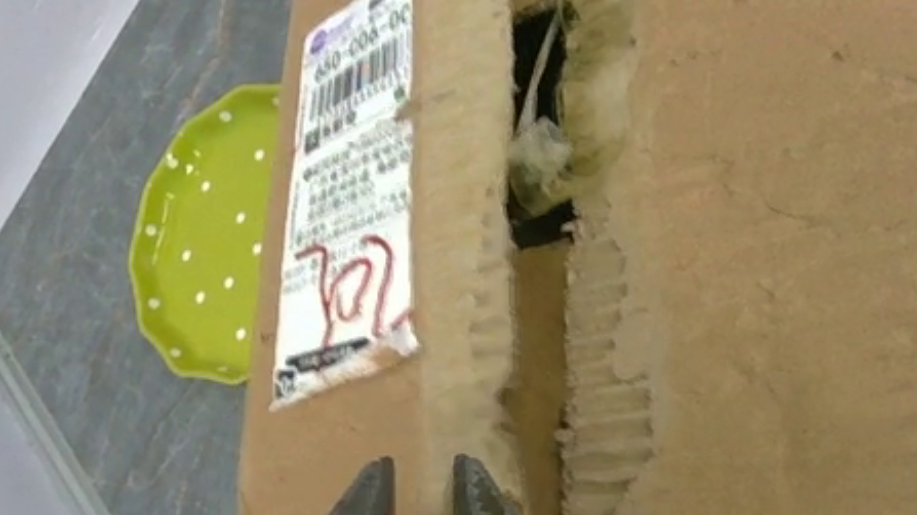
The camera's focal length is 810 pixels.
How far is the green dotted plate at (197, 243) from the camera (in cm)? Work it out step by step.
Physical size ≈ 18.0 cm
Opposite edges: (182, 373), (212, 106)
Size in pixels = √((212 − 182)² + (373 − 106)²) = 269 px
Distance from the camera = focal length × physical size ÷ size in pixels = 810 × 18.0 ÷ 269 = 54.2 cm
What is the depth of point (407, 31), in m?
0.241
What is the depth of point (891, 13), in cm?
17.9
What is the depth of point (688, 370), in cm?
18.9
